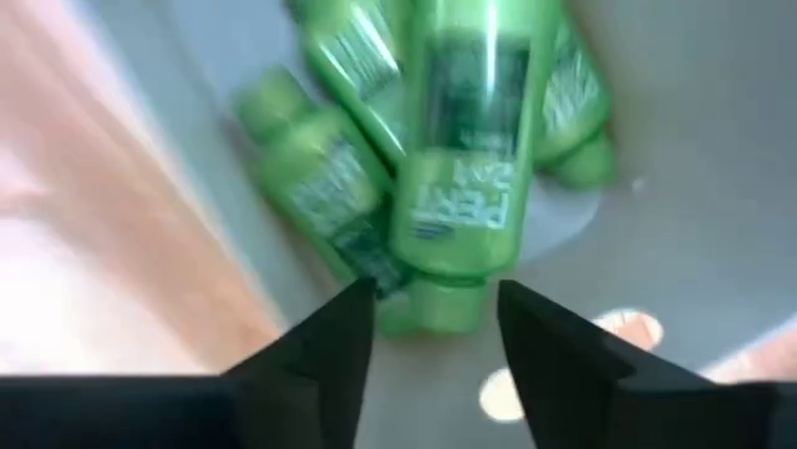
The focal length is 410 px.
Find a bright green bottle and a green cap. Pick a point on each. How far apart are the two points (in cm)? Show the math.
Bright green bottle: at (350, 44), depth ≈ 11.6 cm
Green cap: at (272, 104), depth ≈ 11.6 cm
Offset across the image ≈ 2.8 cm
Depth offset = 11.6 - 11.6 = 0.0 cm
Distance = sqrt(offset across the image^2 + depth offset^2) = sqrt(2.8^2 + 0.0^2) = 2.8 cm
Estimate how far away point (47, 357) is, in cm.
15.4
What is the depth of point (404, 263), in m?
0.125
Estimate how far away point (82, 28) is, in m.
0.129
